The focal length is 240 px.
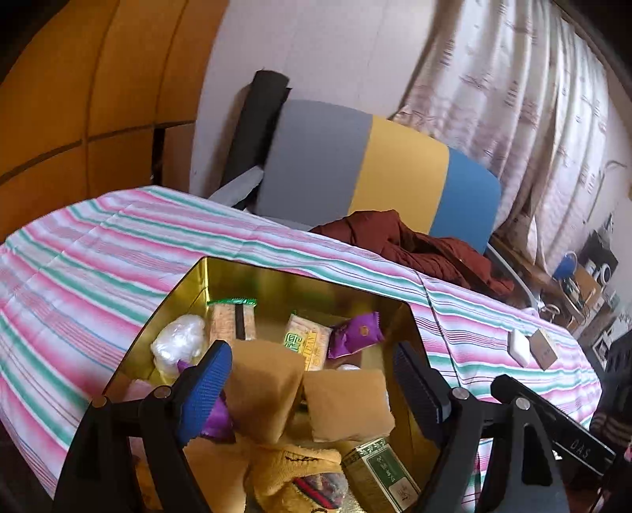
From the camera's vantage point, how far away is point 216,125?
104.9 cm

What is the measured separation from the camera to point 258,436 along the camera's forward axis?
155mm

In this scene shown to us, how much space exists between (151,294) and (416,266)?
1.888 ft

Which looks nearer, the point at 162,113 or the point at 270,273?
the point at 270,273

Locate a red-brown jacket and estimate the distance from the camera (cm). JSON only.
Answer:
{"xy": [415, 249], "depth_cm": 65.3}

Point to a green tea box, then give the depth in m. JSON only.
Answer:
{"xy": [381, 476], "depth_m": 0.133}

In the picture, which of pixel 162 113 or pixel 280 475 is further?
pixel 162 113

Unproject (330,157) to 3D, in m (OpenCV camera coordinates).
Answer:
(0.079, -0.475, 0.887)

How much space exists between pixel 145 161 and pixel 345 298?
3.226 ft

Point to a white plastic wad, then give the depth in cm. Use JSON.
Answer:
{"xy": [178, 341], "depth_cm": 19.7}

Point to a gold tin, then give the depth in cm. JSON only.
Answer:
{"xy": [186, 292], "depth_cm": 25.5}

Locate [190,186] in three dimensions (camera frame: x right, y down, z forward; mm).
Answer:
(-720, -537, 1255)

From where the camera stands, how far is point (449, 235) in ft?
3.21

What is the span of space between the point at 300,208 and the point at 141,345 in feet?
2.87

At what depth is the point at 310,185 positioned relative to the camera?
933mm

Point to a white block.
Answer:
[520, 347]

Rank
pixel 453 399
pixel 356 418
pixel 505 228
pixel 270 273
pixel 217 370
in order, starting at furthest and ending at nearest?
pixel 505 228 → pixel 270 273 → pixel 356 418 → pixel 217 370 → pixel 453 399

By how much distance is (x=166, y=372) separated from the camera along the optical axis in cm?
18.8

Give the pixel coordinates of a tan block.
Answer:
(543,349)

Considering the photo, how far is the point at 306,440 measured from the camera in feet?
0.59

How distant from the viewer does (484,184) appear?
897 millimetres

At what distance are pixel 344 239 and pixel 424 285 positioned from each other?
23.0 centimetres

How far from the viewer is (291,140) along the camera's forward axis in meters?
0.87
